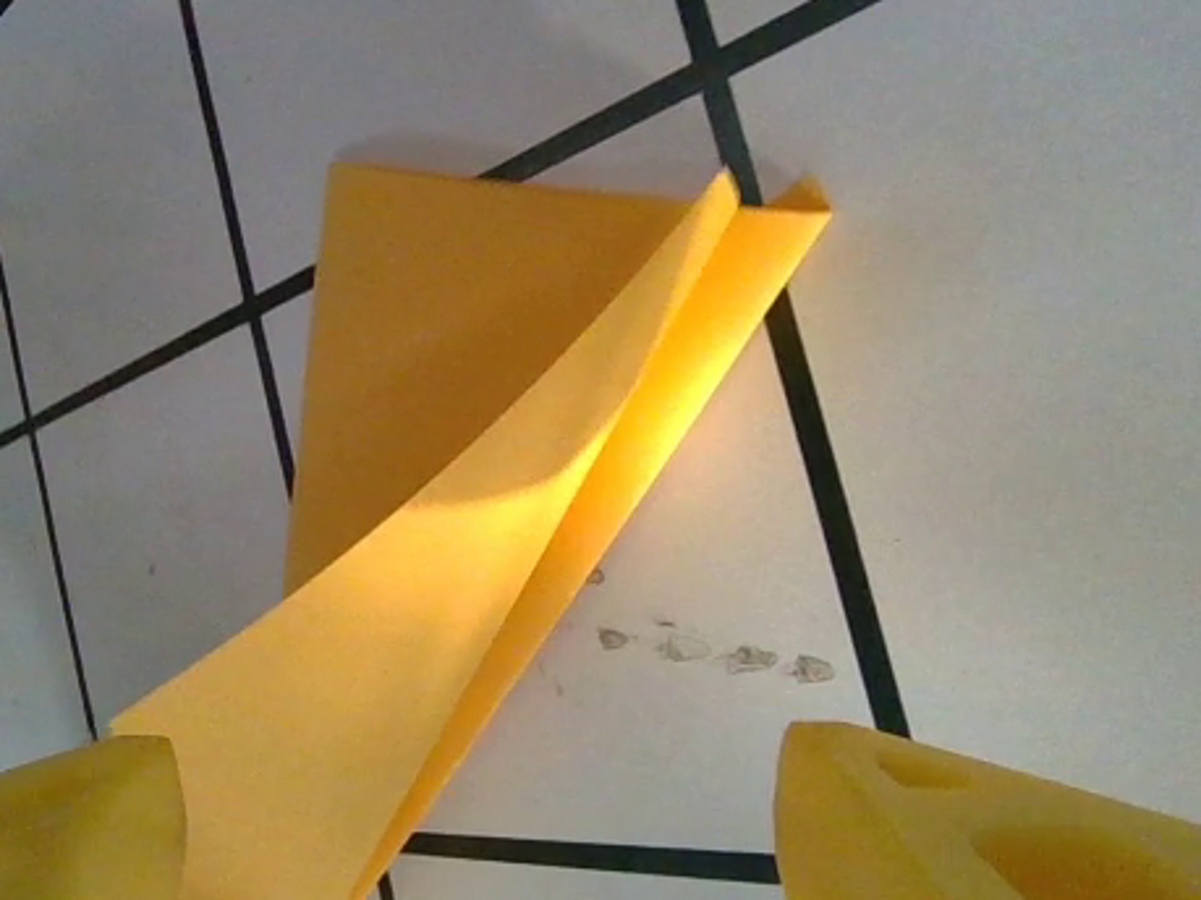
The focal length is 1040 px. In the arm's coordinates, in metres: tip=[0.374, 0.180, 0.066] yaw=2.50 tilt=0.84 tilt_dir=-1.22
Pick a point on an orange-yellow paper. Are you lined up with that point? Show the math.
Orange-yellow paper: pixel (522, 346)
Spot straight below the gripper: (756, 654)
Error right in the picture ≈ -0.034 m
Error up in the picture ≈ 0.040 m
Picture right, in the arm's axes = (cos(yaw), sin(yaw)) = (cos(2.50), sin(2.50)) = (-0.801, 0.598)
Picture up, in the arm's axes = (-sin(yaw), cos(yaw)) = (-0.598, -0.801)
Move = error right × picture right + error up × picture up = -0.034 × (-0.801, 0.598) + 0.040 × (-0.598, -0.801) = (0.003, -0.052) m
New position = tip + move = (0.374, 0.180) + (0.003, -0.052) = (0.377, 0.128) m
Length of the move = √(0.003² + (-0.052)²) = 0.052 m
Lined up (within 0.02 m)? 0.052 ≥ 0.02, so no
